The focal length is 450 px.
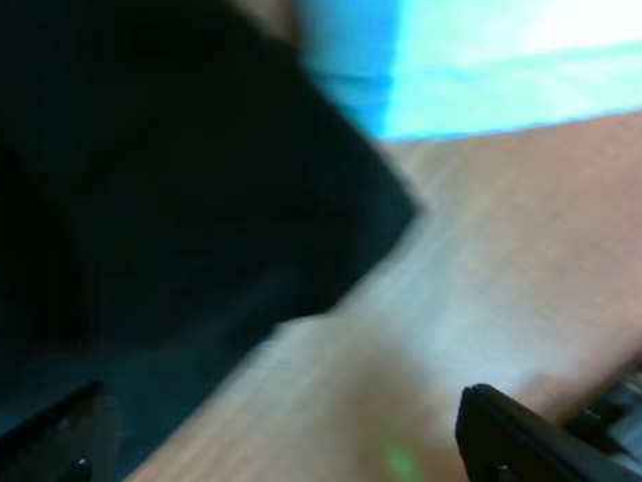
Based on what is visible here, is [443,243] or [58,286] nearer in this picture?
[58,286]

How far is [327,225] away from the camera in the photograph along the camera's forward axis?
5.45 inches

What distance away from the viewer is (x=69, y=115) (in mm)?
101

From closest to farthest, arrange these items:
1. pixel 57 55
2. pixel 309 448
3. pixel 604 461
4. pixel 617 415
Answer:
pixel 604 461 < pixel 57 55 < pixel 309 448 < pixel 617 415

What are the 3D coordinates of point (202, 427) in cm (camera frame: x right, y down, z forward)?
(-4.4, 6.8, 16.1)

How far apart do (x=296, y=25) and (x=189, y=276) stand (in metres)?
0.073

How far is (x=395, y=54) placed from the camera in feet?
0.375

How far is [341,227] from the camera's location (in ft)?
0.460

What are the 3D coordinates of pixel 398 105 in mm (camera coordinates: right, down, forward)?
(20, -36, 121)

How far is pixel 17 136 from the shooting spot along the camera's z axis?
0.100 metres

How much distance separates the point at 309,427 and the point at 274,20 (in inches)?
5.80

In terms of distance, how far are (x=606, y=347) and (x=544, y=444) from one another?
182 millimetres

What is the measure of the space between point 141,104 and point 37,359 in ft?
0.262

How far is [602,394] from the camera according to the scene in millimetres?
233

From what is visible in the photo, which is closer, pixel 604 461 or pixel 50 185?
pixel 604 461

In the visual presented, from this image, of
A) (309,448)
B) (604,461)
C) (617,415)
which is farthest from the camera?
(617,415)

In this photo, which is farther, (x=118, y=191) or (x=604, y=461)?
(x=118, y=191)

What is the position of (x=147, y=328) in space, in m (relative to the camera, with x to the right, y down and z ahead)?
(-0.052, 0.026, 0.130)

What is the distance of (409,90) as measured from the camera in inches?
4.73

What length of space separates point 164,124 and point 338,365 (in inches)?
4.17

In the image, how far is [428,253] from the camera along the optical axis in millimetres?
157

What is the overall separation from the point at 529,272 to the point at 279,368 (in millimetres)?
102

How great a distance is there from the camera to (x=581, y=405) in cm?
23.4
